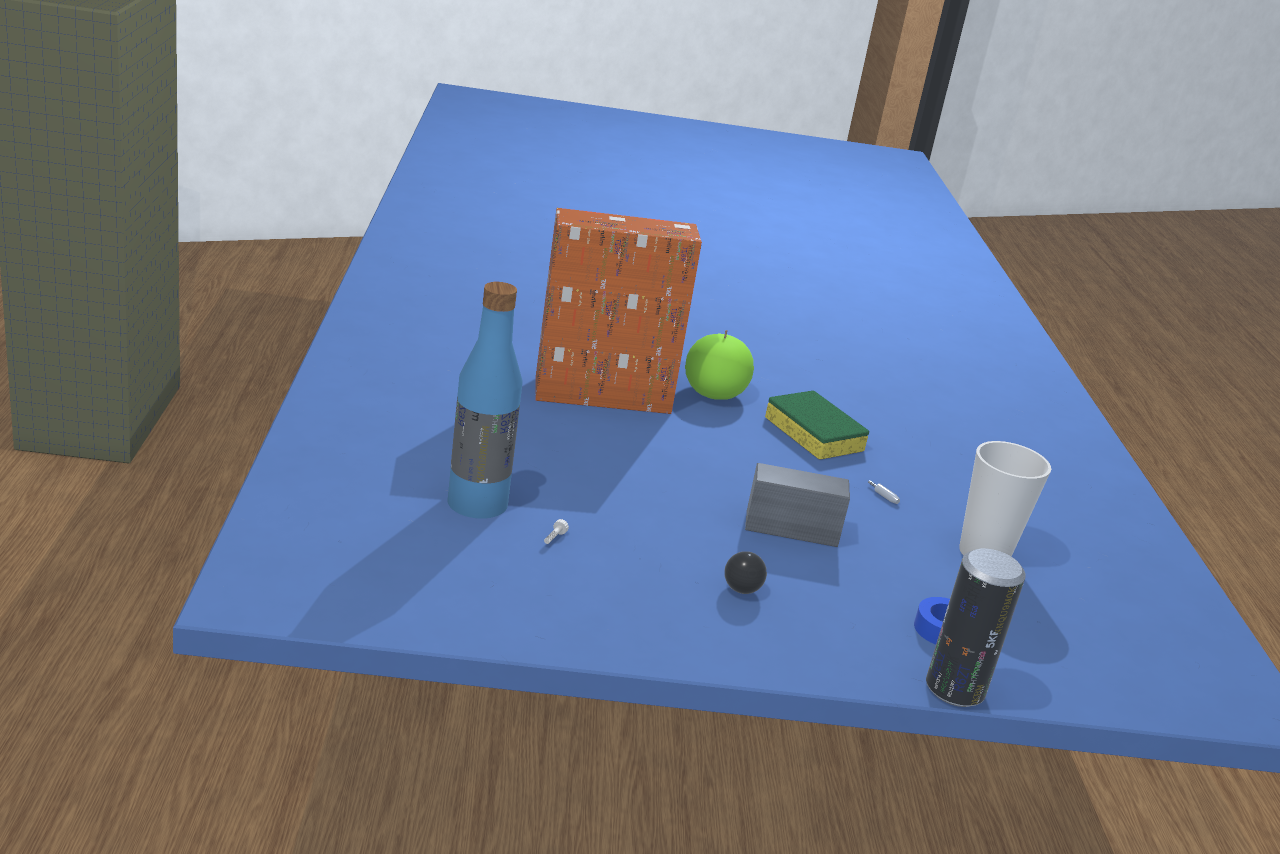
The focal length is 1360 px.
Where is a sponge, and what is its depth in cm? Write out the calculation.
Pixel: (817, 424)
Edges: (776, 396), (854, 452)
Size in the image = √((854 − 776)² + (452 − 396)²) = 96 px
True size ≈ 11.6 cm
Distance from the camera = focal length × true size / size in the image = 1360 × 11.6 / 96 = 164.3 cm
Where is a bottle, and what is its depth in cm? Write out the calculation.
Pixel: (487, 412)
Edges: (457, 396), (519, 403)
Size in the image = √((519 − 457)² + (403 − 396)²) = 62 px
True size ≈ 5.9 cm
Distance from the camera = focal length × true size / size in the image = 1360 × 5.9 / 62 = 129.4 cm
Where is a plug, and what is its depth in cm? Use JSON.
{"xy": [885, 492], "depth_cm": 148.3}
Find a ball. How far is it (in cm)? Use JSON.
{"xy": [745, 572], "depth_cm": 125.9}
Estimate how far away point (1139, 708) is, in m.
1.21
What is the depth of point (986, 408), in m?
1.74
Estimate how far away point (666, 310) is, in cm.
152.8
